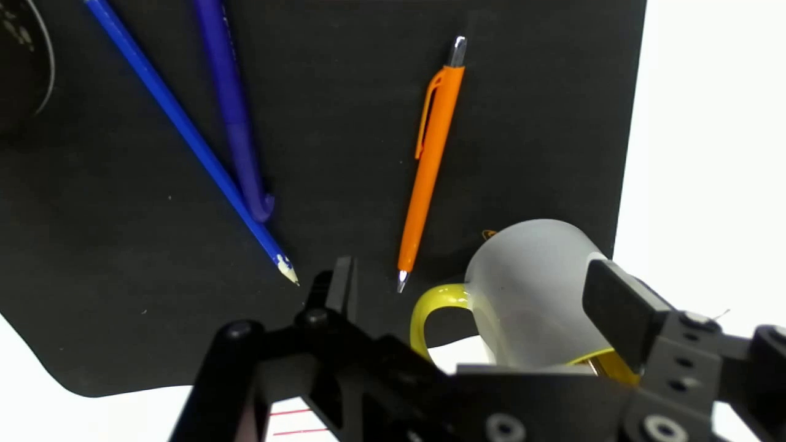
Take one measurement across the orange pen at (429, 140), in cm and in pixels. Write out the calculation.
True size ≈ 12.4 cm
Edge pixels: (397, 267), (456, 37)
Size in pixels = √((456 − 397)² + (267 − 37)²) = 237 px
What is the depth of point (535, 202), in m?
0.235
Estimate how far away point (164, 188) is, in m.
0.216
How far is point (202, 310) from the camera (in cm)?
25.7
